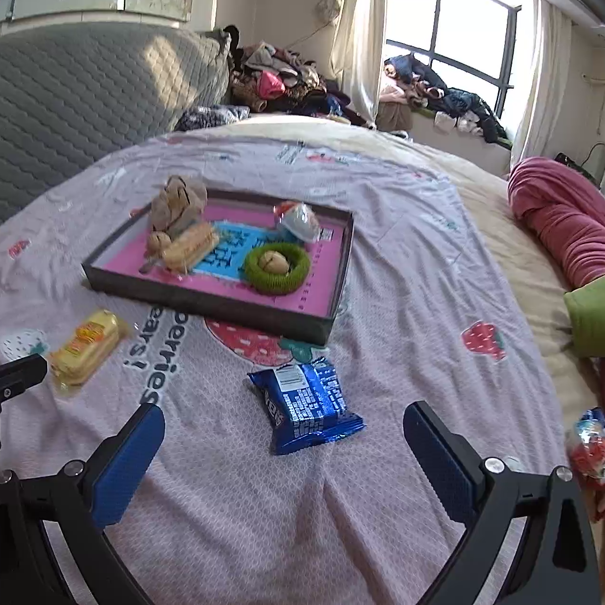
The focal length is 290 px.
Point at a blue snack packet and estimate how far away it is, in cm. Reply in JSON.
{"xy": [305, 403], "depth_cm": 19.7}
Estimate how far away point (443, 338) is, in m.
0.277
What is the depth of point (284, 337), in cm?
27.4
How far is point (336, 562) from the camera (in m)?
0.134
